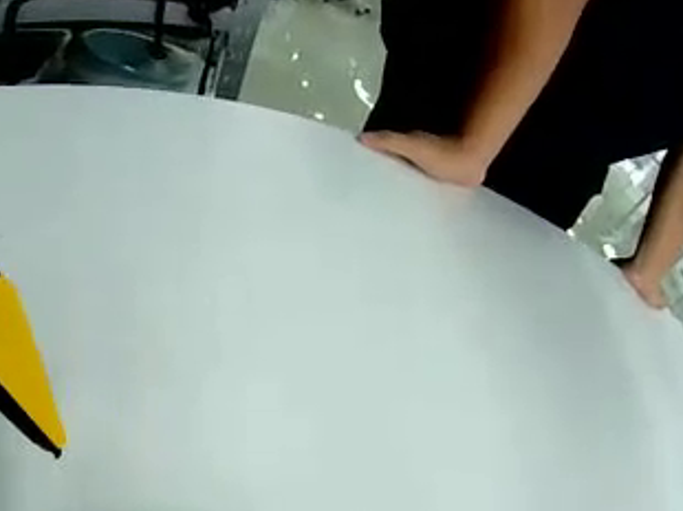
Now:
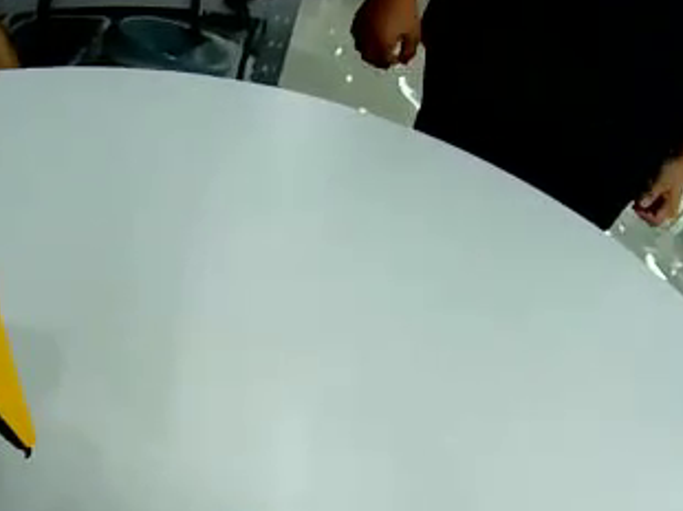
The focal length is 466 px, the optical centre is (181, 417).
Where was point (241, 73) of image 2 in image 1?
[203, 84]
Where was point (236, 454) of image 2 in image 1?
[227, 454]
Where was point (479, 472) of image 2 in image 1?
[452, 461]
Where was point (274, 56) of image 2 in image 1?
[235, 67]
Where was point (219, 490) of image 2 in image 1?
[213, 488]
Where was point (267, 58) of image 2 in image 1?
[229, 69]
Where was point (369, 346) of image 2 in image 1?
[343, 349]
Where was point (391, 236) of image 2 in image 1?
[359, 244]
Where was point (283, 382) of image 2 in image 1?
[266, 385]
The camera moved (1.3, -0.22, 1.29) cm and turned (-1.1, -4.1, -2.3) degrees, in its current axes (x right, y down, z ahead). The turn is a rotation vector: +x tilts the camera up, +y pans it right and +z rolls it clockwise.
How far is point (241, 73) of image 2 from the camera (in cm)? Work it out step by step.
In image 1: (203, 84)
Lens distortion: too large to triangulate
Estimated depth ~ 71.9 cm
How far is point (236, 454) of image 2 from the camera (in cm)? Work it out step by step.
In image 1: (227, 454)
Lens distortion: small
With the camera's turn undone = (227, 454) rotated by (1.1, 4.1, 2.3) degrees = (260, 448)
Parallax in x = 260 - 236 = 24 px
Pixels from centre = 260 - 181 = 79 px
Depth = (focal length * move right - pixels from centre * move ahead) / parallax = (466 * 1.3 - 79 * 1.29) / 24 = (605.8 - 101.91) / 24 = 503.89 / 24 = 21.0 cm
